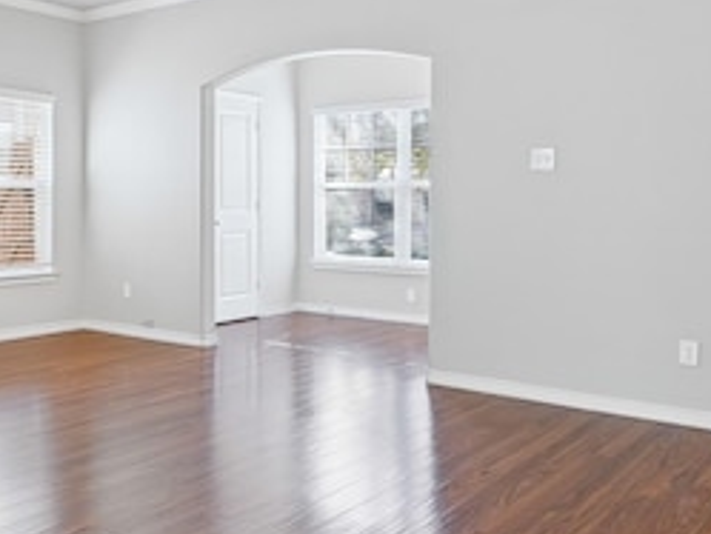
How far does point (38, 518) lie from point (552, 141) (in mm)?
3645

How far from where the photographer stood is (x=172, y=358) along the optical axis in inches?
245

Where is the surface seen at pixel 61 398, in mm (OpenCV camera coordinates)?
(-1773, 800, 4828)

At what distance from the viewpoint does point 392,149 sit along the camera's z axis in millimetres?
8542

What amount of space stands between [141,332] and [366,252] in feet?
8.73

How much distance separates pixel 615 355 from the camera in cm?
520

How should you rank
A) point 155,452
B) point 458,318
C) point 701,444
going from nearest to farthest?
point 155,452 → point 701,444 → point 458,318

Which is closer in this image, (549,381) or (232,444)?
(232,444)

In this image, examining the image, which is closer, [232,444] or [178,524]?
[178,524]

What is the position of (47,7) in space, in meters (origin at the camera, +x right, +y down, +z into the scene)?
(-2.68, -2.28, 6.74)

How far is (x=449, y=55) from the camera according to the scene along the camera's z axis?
18.2 ft

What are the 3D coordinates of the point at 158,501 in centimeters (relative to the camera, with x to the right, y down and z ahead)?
(-81, 94, 334)

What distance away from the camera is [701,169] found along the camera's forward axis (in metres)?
4.91

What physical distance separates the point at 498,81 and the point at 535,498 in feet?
8.81

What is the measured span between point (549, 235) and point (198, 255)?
2755 mm

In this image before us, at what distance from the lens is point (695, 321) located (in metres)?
4.98

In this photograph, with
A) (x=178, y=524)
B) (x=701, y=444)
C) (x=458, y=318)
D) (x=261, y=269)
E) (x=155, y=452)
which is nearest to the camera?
(x=178, y=524)

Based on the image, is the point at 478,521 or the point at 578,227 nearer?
the point at 478,521

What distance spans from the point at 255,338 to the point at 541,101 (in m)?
3.22

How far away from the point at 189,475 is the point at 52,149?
4.27 meters

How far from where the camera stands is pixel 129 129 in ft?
22.9

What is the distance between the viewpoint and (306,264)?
29.6 ft

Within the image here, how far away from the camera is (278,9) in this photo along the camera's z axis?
20.2ft
